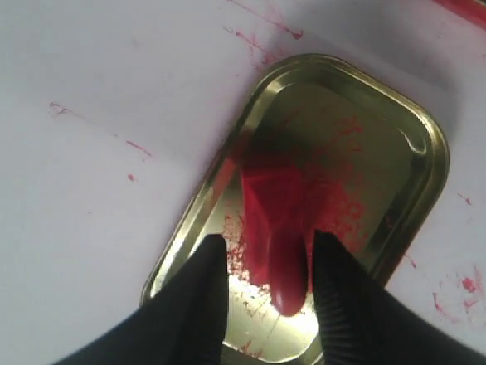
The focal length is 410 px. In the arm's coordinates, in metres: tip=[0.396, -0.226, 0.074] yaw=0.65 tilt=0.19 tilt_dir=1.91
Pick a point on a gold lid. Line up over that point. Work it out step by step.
Gold lid: pixel (431, 152)
Going straight down, the gripper lands at: (268, 257)
Offset right in the picture: about 0.068 m
Offset up in the picture: about 0.024 m
Picture right, in the arm's axes = (cos(yaw), sin(yaw)) = (cos(0.65), sin(0.65)) = (0.796, 0.605)
Picture up, in the arm's axes = (-sin(yaw), cos(yaw)) = (-0.605, 0.796)
Move = offset right * picture right + offset up * picture up = 0.068 * (0.796, 0.605) + 0.024 * (-0.605, 0.796) = (0.040, 0.060) m
Target = tip + move = (0.396, -0.226) + (0.040, 0.060) = (0.436, -0.166) m
Length of the move = sqrt(0.040^2 + 0.060^2) = 0.072 m
Lined up already (within 0.02 m)? 0.072 >= 0.02, so no
